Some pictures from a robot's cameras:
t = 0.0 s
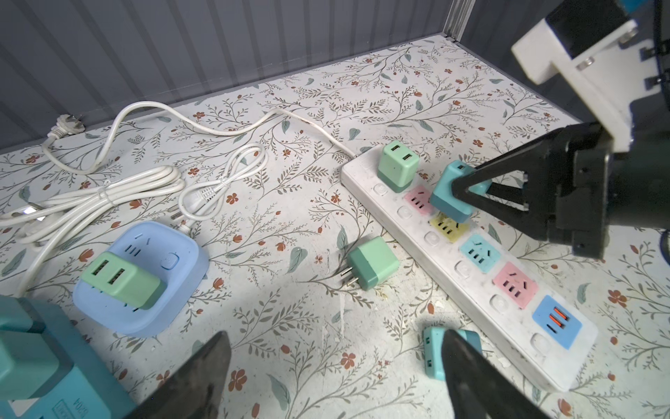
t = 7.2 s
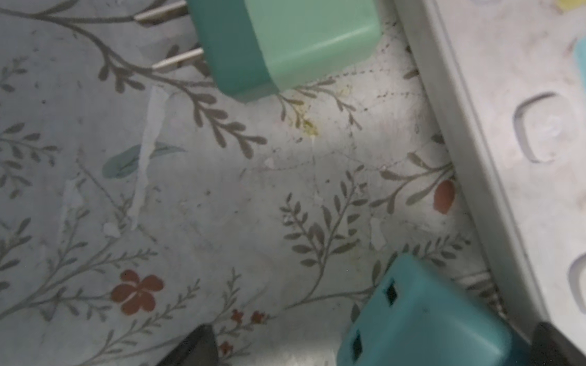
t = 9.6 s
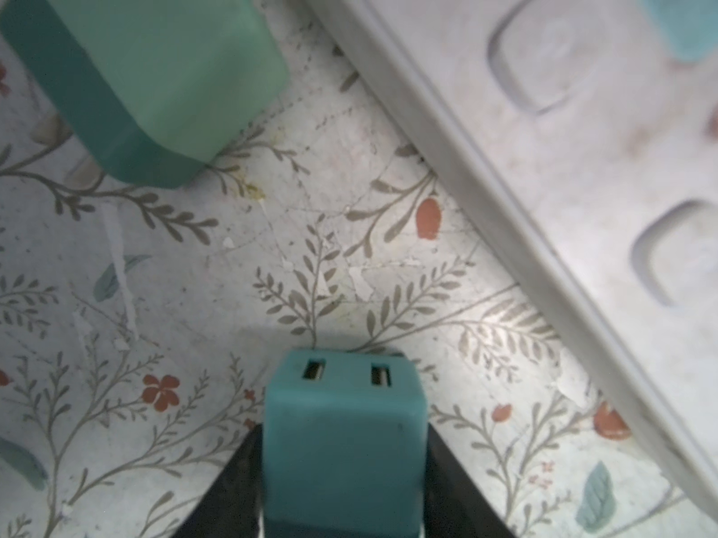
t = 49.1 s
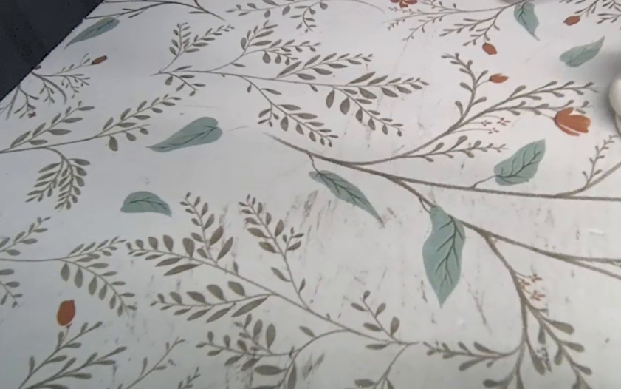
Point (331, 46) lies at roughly 0.272 meters from the camera.
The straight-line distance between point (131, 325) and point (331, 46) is 0.163 meters.
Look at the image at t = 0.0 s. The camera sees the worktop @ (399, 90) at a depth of 0.471 meters.
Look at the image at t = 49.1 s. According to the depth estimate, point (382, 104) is 0.235 meters from the camera.
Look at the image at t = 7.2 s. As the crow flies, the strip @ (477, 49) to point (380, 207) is 0.056 meters.
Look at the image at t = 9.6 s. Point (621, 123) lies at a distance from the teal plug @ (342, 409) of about 0.074 meters.
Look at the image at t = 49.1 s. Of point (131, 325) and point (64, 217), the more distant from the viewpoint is point (64, 217).
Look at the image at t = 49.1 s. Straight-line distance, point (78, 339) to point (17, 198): 0.081 meters.
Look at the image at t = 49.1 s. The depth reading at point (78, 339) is 0.187 meters.
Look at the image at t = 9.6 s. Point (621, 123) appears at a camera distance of 0.055 meters.
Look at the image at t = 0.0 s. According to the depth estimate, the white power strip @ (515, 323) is 0.222 meters from the camera.
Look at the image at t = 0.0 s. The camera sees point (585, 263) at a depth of 0.288 meters.
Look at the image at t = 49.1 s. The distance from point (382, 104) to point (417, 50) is 0.044 meters.
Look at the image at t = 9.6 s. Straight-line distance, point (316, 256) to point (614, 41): 0.073 meters.
